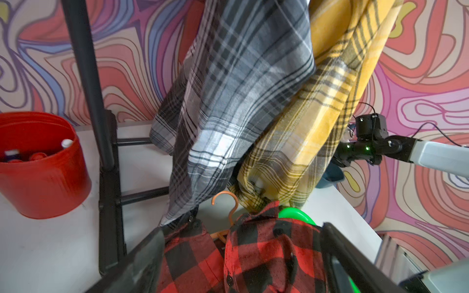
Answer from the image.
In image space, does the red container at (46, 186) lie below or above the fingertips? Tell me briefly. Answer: In the picture, the red container at (46, 186) is above the fingertips.
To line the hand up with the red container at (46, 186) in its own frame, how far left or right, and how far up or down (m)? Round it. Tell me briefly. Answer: Shift 0.29 m to the left and 0.08 m down.
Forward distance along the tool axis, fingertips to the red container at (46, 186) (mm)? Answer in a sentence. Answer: The forward distance from the fingertips along the approach axis to the red container at (46, 186) is 138 mm.
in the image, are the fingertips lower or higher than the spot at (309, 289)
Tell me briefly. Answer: In the image, the fingertips appear higher than the spot at (309, 289).
